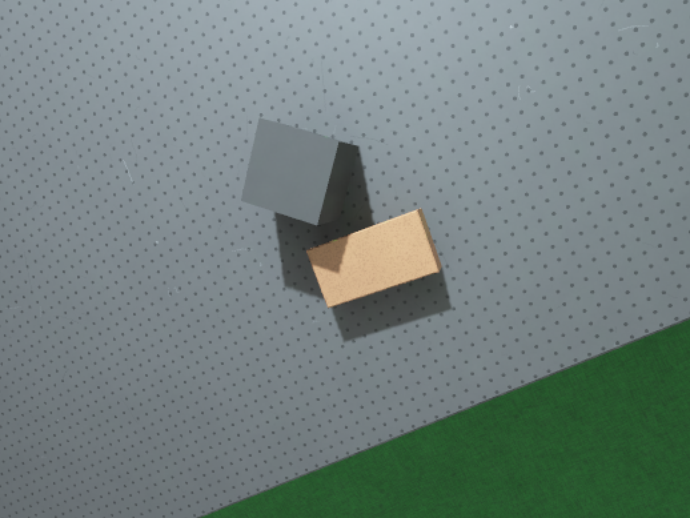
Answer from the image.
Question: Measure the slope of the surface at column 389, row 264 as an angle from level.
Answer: 0 degrees

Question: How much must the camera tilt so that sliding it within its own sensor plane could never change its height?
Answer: 17 degrees

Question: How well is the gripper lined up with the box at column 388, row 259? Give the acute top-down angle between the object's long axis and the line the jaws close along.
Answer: 20 degrees

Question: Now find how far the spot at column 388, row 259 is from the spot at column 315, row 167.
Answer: 6.9 cm

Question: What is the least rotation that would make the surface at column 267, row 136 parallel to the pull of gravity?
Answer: 90 degrees

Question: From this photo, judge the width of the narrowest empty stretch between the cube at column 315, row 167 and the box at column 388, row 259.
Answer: 1.1 cm

